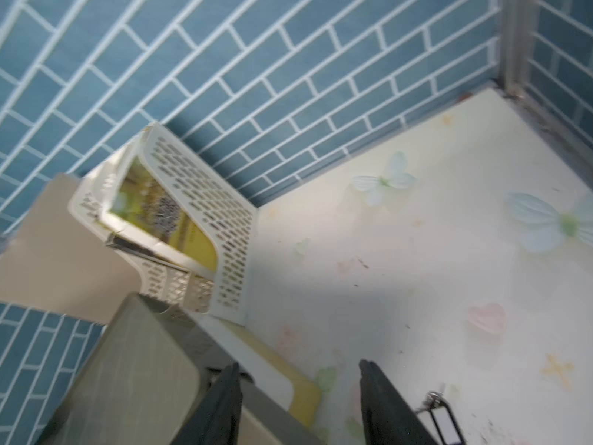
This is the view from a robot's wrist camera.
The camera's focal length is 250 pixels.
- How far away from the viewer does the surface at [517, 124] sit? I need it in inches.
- 15.6 inches
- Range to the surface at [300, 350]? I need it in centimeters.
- 39.5 centimeters
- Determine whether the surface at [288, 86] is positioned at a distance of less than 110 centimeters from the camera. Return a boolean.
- true
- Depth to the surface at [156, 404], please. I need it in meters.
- 0.220 meters
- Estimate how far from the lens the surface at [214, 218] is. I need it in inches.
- 19.2 inches
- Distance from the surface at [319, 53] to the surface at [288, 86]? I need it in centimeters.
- 7.1 centimeters
